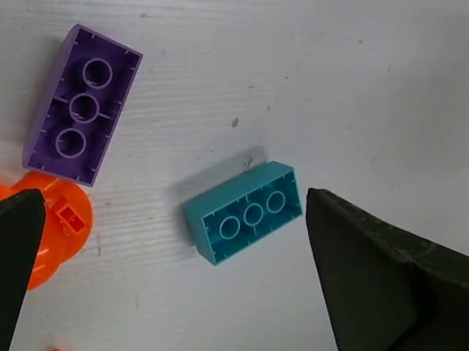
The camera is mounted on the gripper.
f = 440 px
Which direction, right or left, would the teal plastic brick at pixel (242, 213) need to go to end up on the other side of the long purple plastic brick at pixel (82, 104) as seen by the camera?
left
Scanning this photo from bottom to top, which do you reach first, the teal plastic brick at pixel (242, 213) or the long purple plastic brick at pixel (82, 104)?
the teal plastic brick
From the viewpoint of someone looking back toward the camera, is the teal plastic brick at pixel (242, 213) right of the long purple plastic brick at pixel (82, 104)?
no
